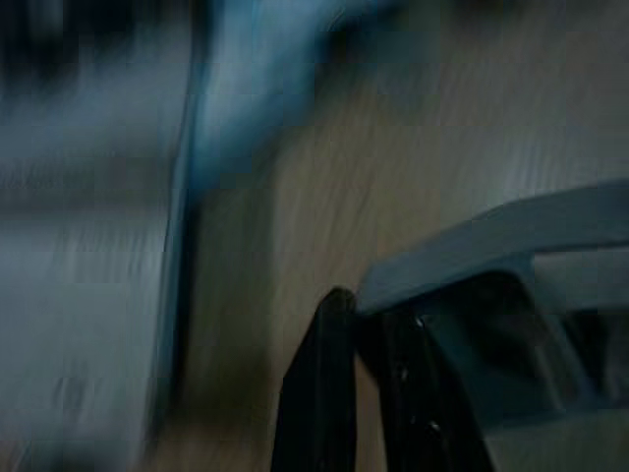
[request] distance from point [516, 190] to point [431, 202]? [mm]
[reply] ~29 millimetres.
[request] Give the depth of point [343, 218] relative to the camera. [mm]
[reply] ~158 millimetres.
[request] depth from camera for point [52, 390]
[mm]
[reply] ~137 millimetres.
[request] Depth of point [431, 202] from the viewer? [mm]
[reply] ~150 millimetres.
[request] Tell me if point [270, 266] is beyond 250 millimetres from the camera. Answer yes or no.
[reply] No.
